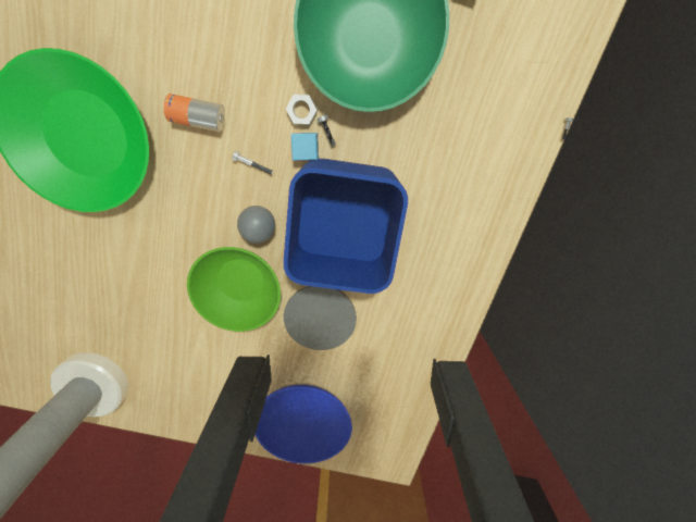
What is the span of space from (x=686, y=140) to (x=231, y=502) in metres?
2.21

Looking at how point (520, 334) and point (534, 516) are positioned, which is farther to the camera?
point (534, 516)

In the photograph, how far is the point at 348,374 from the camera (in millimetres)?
490

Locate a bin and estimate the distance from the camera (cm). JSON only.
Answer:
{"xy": [344, 225], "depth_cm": 41.3}

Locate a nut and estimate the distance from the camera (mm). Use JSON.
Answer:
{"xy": [293, 104], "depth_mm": 359}

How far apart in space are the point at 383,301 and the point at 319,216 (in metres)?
0.13

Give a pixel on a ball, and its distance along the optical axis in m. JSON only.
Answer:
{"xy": [256, 224], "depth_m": 0.377}

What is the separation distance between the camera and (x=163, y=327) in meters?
0.47

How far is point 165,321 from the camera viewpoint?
464mm

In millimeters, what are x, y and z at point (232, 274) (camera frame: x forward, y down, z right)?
(435, 16, -135)

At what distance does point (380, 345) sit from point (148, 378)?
1.020 ft

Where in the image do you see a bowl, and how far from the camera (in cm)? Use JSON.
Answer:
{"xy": [233, 288], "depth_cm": 44.2}

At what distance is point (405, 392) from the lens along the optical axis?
1.637ft

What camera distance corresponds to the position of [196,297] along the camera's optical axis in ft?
1.38

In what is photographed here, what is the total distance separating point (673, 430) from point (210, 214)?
66.9 centimetres

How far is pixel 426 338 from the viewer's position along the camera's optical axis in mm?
468

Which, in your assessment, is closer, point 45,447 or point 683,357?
point 45,447

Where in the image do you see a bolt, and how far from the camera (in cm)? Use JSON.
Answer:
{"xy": [325, 126], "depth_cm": 37.2}

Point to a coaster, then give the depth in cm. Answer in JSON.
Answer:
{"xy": [320, 318], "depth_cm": 45.5}

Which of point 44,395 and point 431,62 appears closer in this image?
point 431,62

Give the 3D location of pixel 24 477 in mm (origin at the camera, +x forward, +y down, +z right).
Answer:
(358, 208, -310)

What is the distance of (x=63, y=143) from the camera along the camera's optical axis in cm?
38.4

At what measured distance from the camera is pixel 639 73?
73.4 cm
